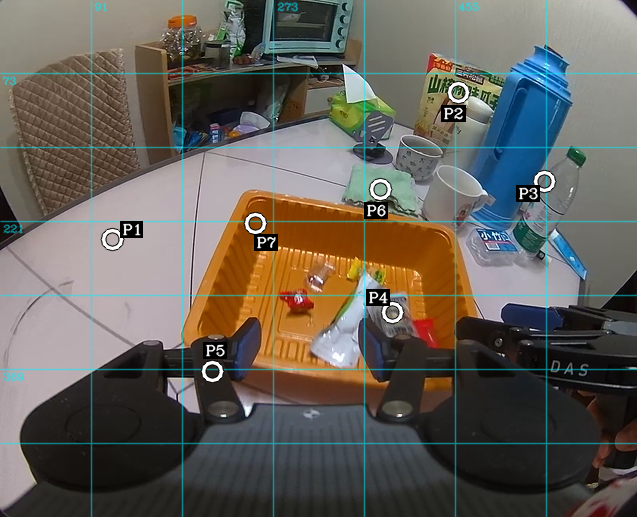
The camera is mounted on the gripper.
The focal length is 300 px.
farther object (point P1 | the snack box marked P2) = snack box marked P2
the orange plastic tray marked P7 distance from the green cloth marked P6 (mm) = 220
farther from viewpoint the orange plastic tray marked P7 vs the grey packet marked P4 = orange plastic tray
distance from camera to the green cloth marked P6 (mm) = 464
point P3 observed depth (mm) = 345
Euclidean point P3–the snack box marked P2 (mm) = 299
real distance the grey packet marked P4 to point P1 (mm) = 381
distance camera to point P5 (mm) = 77
